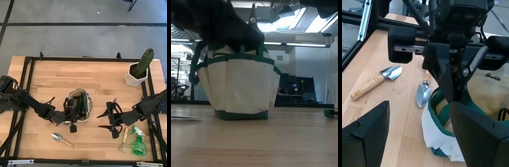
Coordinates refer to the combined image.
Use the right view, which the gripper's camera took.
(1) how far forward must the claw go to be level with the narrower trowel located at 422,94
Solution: 0.237 m more.
